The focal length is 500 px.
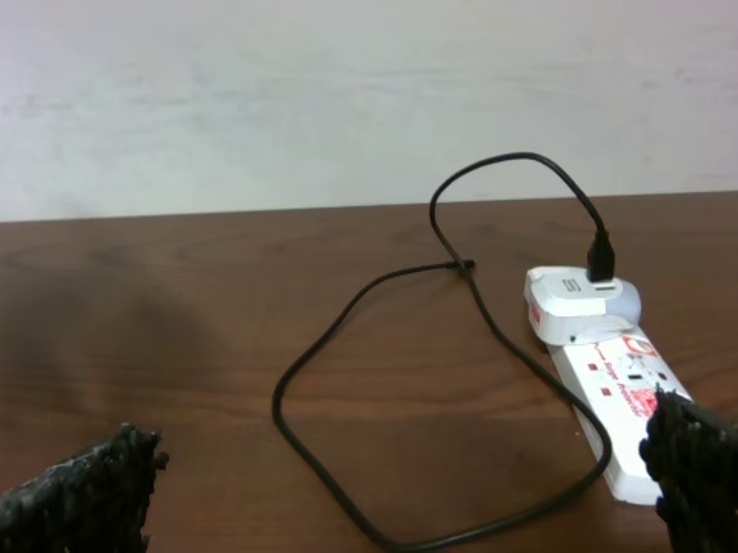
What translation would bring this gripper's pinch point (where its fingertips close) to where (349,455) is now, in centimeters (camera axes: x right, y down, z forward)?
(-1.3, 7.4, 20.6)

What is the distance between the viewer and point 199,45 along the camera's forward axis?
535mm

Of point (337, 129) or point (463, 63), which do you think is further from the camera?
point (337, 129)

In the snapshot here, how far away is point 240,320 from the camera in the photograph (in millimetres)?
432

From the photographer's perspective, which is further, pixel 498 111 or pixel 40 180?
pixel 40 180

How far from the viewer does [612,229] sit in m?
0.52

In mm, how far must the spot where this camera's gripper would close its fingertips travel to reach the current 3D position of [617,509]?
223

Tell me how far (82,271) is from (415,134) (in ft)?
1.28

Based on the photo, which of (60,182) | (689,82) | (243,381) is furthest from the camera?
(60,182)

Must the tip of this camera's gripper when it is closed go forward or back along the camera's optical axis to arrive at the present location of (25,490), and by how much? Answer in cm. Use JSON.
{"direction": "back", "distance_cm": 2.4}

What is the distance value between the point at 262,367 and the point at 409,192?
31.5 centimetres

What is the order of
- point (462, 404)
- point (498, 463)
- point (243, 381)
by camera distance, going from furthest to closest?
point (243, 381)
point (462, 404)
point (498, 463)

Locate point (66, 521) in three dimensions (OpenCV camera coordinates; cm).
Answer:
(-4.5, 3.6, 7.5)

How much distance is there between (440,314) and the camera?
0.42 m

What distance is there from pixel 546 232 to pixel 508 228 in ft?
0.13

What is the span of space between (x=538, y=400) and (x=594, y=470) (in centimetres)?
6.2

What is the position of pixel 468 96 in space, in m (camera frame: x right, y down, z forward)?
(0.109, -0.199, 0.545)

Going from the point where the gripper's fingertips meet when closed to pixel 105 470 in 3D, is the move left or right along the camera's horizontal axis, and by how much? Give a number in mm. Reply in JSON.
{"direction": "left", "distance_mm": 46}

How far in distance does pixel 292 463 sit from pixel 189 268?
0.28 meters

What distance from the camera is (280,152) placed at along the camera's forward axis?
590 millimetres

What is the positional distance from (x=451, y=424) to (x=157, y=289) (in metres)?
0.32

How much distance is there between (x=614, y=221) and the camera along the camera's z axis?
1.762ft

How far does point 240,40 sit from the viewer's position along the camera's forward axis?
529mm

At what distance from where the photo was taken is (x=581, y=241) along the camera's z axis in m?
0.50

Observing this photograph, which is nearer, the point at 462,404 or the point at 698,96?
the point at 462,404

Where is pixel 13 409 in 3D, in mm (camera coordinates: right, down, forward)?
(-252, 94, 356)

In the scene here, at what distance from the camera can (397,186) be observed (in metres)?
0.60
